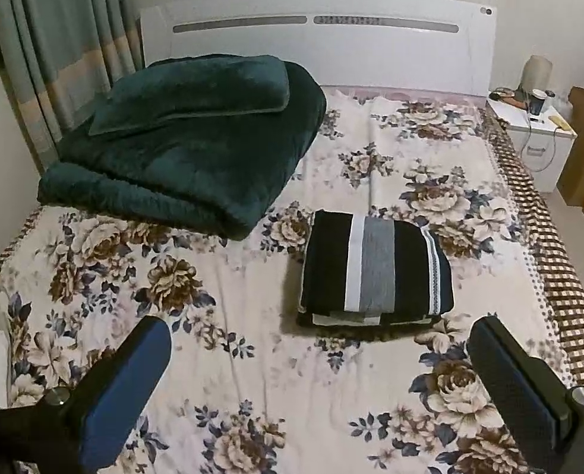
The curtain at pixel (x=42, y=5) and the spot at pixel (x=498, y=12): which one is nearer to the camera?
the curtain at pixel (x=42, y=5)

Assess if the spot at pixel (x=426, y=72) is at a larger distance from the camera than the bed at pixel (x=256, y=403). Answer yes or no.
yes

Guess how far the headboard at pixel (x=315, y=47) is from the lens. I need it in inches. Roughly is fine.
60 inches

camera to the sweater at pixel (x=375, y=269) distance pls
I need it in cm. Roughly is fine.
69 centimeters

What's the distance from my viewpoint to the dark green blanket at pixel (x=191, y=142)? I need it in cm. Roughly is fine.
99 centimeters

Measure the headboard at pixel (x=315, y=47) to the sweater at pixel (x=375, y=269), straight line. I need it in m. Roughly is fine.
1.25 meters

